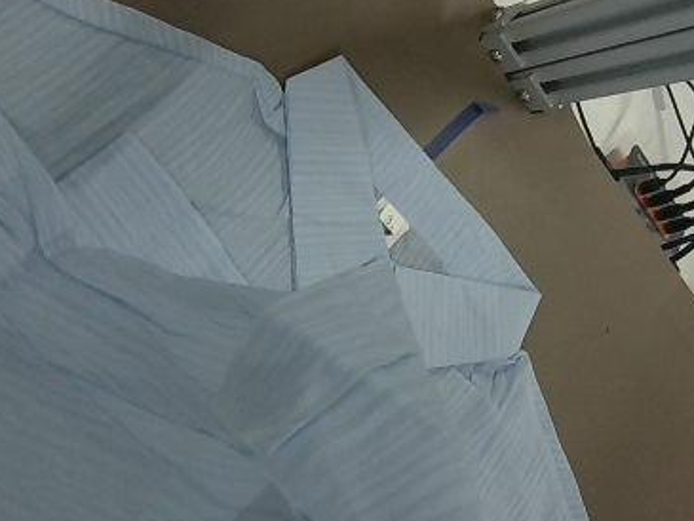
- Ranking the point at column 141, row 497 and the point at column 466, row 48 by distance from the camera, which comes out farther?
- The point at column 466, row 48, I'd say.
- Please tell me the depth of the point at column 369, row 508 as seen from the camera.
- I'd estimate 25.6 cm.
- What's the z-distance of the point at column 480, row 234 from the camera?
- 53.6 cm from the camera.
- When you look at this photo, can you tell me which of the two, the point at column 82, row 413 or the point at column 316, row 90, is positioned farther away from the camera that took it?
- The point at column 316, row 90 is deeper.
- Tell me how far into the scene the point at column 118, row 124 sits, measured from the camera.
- Roughly 43.5 cm.
